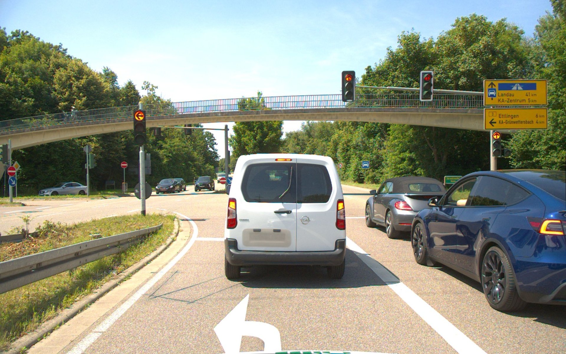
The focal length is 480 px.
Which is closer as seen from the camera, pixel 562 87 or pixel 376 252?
pixel 376 252

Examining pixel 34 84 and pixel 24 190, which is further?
pixel 34 84

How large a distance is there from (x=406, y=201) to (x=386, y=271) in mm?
4221

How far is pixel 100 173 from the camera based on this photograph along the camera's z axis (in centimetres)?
6352

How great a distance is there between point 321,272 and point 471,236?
2.12 metres

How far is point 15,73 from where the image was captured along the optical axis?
56.6 m

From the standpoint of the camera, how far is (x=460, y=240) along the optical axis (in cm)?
676

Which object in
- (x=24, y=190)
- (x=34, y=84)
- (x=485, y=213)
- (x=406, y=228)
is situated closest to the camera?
(x=485, y=213)

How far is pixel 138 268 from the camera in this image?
764 cm

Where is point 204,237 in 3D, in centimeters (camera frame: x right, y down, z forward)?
(-203, 148, 1168)

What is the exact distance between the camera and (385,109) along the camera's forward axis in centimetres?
3488

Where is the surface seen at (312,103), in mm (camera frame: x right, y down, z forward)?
(2035, -5551, 39296)

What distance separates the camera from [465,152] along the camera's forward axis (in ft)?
171

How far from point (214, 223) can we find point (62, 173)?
1773 inches

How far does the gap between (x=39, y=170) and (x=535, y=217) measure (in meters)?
53.3

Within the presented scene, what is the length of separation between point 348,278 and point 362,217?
10673 millimetres

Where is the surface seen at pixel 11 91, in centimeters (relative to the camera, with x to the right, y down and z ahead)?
(-2947, -844, 5070)

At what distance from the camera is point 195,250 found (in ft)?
31.9

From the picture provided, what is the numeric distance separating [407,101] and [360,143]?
20014mm

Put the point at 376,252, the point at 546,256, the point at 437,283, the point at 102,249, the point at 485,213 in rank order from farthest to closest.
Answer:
1. the point at 376,252
2. the point at 102,249
3. the point at 437,283
4. the point at 485,213
5. the point at 546,256

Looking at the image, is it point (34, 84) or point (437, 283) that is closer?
point (437, 283)

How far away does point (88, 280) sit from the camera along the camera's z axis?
6.37m

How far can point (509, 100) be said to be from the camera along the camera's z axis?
22.8 m
